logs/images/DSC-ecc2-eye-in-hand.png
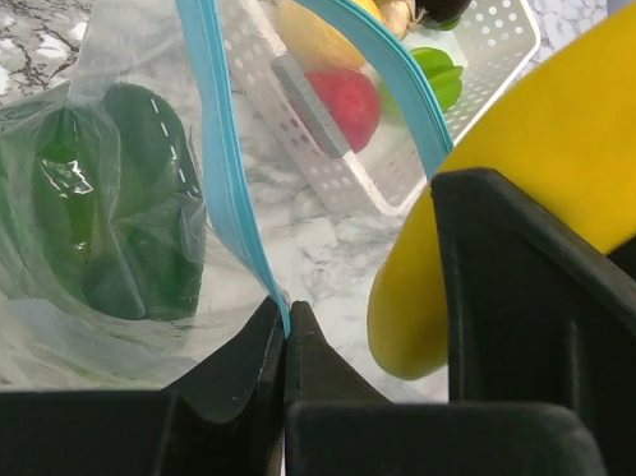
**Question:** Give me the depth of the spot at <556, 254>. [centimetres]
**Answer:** 8.9 centimeters

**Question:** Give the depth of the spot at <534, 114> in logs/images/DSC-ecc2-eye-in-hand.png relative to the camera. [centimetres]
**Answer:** 9.4 centimeters

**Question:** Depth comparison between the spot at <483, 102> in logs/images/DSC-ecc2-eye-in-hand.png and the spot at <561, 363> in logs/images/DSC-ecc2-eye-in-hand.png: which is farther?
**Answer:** the spot at <483, 102> in logs/images/DSC-ecc2-eye-in-hand.png

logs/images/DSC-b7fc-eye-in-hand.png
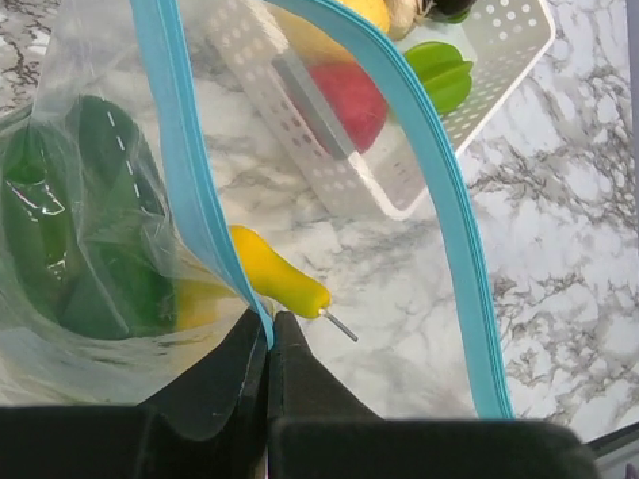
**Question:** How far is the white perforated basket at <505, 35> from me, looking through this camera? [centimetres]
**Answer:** 54.7 centimeters

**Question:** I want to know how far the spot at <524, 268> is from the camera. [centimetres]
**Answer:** 61.5 centimeters

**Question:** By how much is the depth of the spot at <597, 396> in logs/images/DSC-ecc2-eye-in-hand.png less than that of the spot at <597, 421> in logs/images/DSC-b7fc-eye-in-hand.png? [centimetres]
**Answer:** 60.2 centimeters

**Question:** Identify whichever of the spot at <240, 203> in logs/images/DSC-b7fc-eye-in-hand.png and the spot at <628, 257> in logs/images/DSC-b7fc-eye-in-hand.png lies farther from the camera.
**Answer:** the spot at <628, 257> in logs/images/DSC-b7fc-eye-in-hand.png

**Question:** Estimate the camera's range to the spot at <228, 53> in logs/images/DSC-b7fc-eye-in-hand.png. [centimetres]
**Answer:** 38.7 centimeters

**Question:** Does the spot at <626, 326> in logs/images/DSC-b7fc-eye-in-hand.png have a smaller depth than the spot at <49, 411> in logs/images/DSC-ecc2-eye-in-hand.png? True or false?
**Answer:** false

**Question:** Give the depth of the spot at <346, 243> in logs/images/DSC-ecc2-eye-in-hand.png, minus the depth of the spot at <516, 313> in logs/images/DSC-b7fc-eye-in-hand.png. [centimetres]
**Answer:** -13.9 centimeters

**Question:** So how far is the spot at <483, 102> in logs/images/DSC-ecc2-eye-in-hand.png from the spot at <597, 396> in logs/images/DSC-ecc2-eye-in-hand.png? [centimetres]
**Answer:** 43.8 centimeters

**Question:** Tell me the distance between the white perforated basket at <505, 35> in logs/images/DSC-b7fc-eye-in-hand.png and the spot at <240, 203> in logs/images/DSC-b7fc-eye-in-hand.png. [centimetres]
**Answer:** 33.7 centimeters

